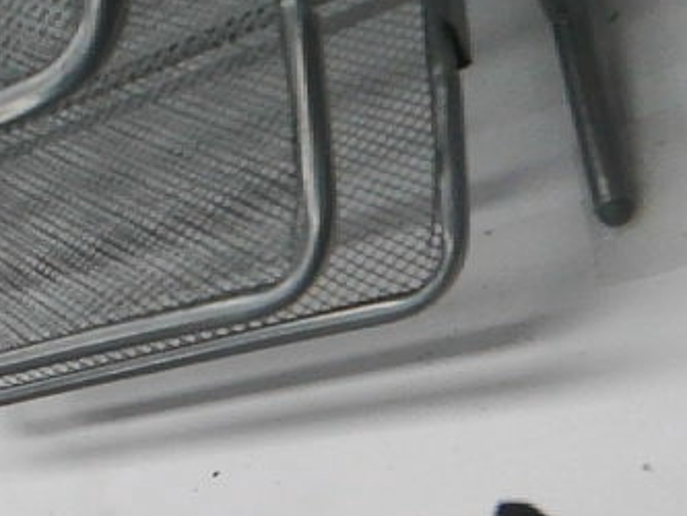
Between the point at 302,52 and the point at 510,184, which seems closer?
the point at 302,52

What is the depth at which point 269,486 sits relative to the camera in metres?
0.32

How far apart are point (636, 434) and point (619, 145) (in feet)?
0.25

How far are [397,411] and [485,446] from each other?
30 mm

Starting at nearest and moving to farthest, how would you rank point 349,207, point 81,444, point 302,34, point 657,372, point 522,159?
point 302,34, point 657,372, point 522,159, point 349,207, point 81,444

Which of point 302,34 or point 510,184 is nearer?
point 302,34

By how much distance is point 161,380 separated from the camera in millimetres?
353

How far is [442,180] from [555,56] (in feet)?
0.27

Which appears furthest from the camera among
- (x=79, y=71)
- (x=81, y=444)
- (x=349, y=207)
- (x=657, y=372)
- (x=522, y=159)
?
(x=81, y=444)

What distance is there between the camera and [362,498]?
0.979ft

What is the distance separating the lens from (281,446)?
1.043 feet

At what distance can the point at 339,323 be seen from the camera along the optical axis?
0.26 m

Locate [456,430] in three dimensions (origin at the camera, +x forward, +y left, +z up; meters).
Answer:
(0.288, -0.032, -0.049)

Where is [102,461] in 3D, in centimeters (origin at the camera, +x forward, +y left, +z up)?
(35.8, 8.7, -7.3)

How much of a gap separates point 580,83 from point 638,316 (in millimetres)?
64

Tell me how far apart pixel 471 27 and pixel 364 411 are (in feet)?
0.40

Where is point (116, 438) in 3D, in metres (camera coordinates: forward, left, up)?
(0.358, 0.082, -0.065)

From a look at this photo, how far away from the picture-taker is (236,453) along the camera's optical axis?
12.88 inches

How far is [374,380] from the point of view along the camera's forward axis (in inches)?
12.05

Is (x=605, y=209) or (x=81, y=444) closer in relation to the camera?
(x=605, y=209)

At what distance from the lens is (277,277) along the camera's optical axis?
0.20 meters

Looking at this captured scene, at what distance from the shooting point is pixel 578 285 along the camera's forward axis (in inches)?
10.99

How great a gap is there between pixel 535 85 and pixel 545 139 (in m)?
0.02
